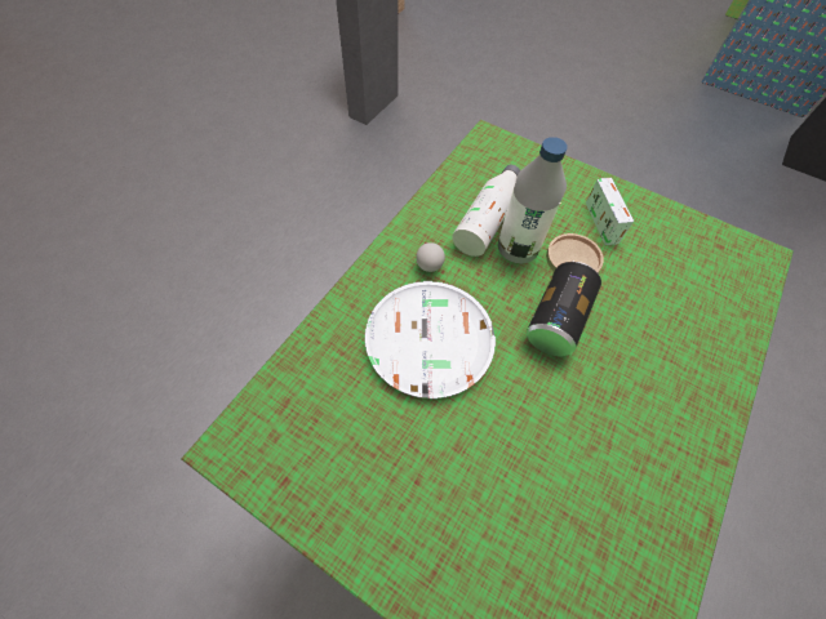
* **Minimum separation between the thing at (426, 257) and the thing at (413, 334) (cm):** 1.8
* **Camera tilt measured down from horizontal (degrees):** 60
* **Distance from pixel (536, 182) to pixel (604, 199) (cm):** 19.4
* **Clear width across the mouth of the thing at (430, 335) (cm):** 16.6
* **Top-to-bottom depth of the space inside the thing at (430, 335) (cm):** 1.1
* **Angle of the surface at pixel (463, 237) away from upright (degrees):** 0
